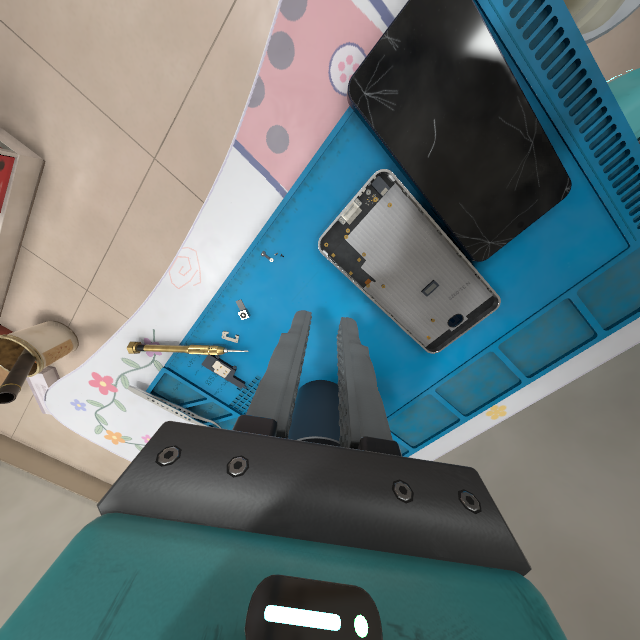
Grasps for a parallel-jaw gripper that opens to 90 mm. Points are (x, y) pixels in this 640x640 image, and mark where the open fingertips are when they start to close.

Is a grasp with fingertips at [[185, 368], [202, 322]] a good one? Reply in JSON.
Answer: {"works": true}

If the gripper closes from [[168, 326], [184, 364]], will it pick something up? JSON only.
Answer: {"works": true}

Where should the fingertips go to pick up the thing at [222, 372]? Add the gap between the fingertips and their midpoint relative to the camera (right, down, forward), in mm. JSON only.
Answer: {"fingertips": [[191, 369], [201, 331]], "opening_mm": 52, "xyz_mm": [-131, 33, 245]}

